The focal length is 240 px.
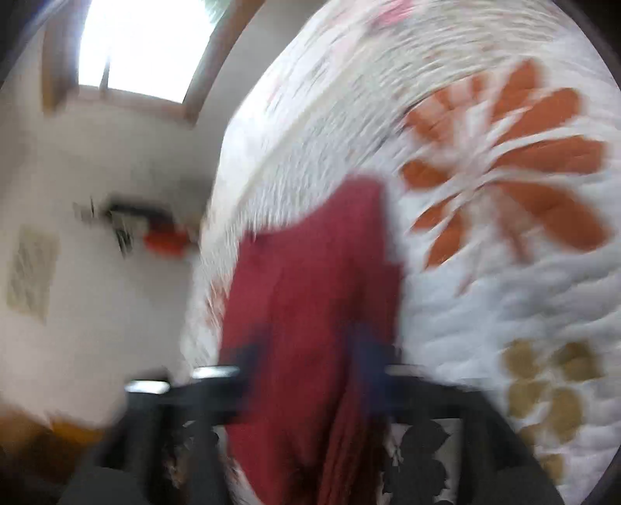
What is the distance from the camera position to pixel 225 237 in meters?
0.630

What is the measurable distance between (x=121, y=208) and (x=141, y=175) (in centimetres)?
67.4

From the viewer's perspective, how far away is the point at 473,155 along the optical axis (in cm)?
9.8

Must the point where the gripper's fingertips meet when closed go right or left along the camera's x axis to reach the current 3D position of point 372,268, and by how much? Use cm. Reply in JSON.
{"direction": "right", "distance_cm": 3.9}

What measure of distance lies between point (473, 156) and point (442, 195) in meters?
0.030

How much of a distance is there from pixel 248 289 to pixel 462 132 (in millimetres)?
246

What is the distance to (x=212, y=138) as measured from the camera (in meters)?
1.846

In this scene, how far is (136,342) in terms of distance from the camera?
1.665 m

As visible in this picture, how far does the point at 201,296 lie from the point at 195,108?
173.5 centimetres

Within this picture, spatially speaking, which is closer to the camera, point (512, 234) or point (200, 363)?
point (512, 234)

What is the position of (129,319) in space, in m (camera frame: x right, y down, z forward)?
(-1.670, 0.502, 1.680)

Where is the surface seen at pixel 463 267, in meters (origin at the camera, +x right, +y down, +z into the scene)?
(0.074, 0.002, 0.099)

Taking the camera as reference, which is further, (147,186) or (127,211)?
(147,186)

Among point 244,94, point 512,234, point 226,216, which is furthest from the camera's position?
point 244,94

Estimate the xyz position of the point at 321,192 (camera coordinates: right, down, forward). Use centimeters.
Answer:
(1.2, -8.1, 26.2)

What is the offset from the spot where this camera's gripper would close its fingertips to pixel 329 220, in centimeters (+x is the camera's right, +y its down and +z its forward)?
(1.4, -7.3, 6.8)

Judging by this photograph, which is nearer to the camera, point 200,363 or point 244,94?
point 200,363

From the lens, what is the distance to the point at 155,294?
1921 mm

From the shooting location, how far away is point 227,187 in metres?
0.807

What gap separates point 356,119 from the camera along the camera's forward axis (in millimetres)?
222

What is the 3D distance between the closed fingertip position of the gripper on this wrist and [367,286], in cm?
4.8

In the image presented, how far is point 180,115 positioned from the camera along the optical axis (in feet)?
5.078

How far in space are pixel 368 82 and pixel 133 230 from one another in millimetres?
2198

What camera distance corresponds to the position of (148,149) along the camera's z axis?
1.795 m

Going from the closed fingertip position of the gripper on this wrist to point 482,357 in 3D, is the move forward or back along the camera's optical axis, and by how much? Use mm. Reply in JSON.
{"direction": "back", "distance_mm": 51}

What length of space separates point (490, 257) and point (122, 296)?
8.014 feet

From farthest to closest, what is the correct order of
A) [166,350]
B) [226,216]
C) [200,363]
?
[166,350] > [226,216] > [200,363]
